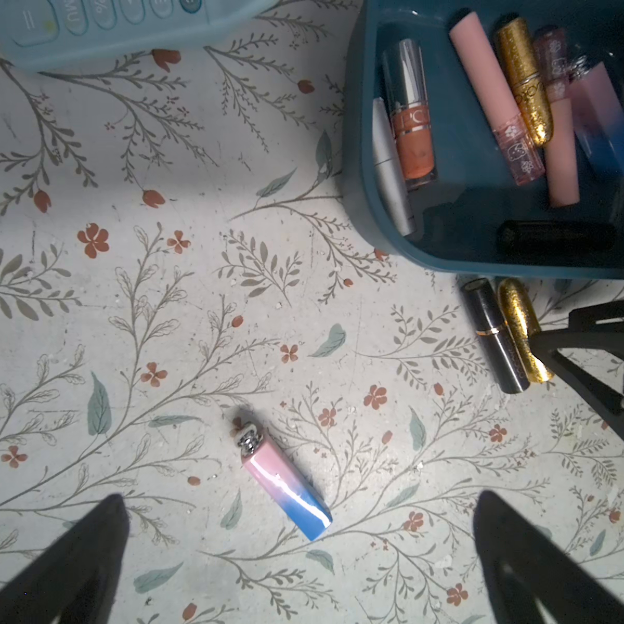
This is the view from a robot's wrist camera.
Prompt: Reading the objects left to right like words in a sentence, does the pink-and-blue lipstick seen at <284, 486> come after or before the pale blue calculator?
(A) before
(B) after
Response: (B) after

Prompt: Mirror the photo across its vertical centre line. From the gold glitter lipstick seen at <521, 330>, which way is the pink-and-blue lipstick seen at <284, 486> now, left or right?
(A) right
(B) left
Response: (A) right

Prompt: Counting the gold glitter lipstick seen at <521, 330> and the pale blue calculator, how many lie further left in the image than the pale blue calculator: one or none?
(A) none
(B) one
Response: (A) none

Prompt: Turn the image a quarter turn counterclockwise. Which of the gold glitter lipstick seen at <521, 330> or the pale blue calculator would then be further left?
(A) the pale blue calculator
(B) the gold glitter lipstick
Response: (A) the pale blue calculator

